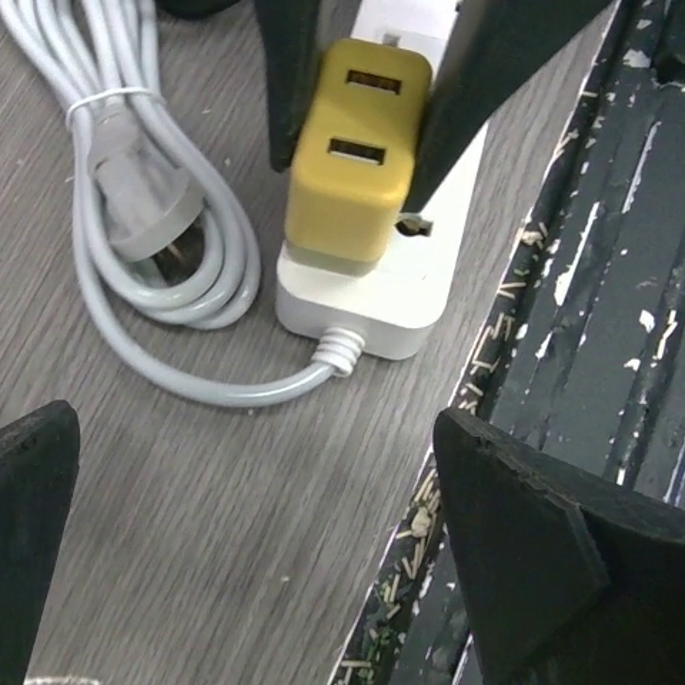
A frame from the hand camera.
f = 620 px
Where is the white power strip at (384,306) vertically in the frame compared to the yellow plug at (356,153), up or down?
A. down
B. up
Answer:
A. down
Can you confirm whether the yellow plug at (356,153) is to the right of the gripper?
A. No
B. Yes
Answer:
B. Yes
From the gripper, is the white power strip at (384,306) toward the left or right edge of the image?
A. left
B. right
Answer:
B. right
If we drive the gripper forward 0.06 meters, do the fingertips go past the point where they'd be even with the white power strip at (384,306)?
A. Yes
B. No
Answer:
A. Yes
